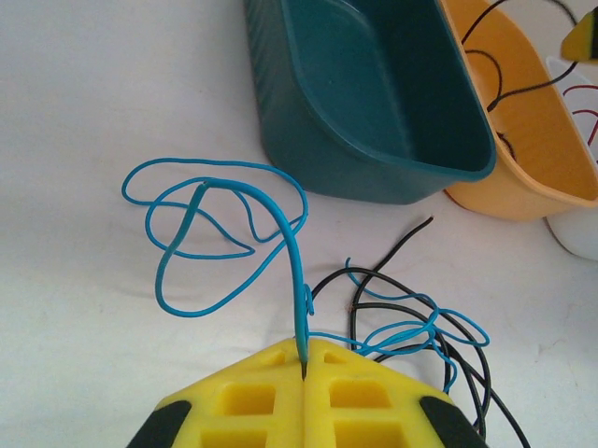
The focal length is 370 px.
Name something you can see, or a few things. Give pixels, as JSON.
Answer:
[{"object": "blue cable", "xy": [296, 280]}]

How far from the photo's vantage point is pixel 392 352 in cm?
21.4

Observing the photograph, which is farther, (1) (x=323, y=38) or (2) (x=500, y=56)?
(2) (x=500, y=56)

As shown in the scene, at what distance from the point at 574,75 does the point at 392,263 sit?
1.348 ft

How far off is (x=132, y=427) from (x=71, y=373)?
31mm

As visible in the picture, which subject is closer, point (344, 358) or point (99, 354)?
point (344, 358)

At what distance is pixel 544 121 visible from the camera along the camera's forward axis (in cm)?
38.4

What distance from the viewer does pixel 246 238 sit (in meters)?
0.202

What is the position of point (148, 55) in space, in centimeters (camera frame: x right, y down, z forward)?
(-9.1, -10.1, 21.9)

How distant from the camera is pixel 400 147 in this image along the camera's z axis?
30.5cm

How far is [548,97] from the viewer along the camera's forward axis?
385 millimetres

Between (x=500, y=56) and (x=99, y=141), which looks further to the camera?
(x=500, y=56)

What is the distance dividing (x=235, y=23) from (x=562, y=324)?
0.376m

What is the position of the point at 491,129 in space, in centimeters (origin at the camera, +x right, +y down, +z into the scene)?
(13.8, -6.8, 26.2)

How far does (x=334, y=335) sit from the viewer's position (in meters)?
0.205

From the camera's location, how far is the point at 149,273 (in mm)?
169

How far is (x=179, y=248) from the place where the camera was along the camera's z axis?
181 millimetres

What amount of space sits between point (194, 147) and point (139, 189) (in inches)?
1.67
